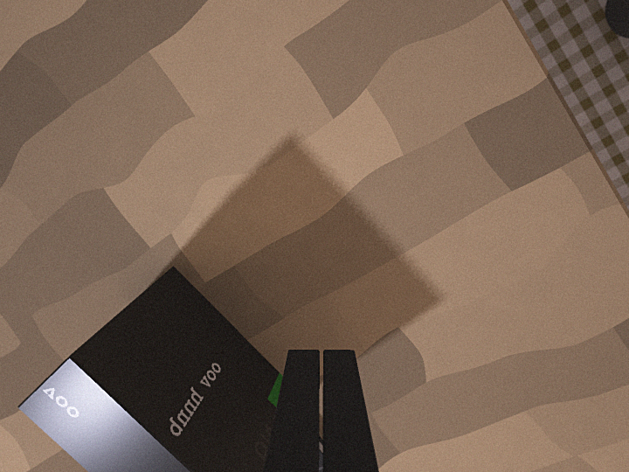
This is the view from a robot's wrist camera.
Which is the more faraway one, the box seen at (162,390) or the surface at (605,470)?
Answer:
The surface at (605,470) is deeper.
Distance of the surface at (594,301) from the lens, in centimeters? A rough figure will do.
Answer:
25 centimeters from the camera.
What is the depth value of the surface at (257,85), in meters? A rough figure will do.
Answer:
I'd estimate 0.25 meters.
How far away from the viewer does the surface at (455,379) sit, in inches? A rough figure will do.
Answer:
I'd estimate 11 inches.
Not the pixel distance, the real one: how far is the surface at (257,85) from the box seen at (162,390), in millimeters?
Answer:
Around 152 millimeters.
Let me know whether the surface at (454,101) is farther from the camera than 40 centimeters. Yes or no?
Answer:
No.
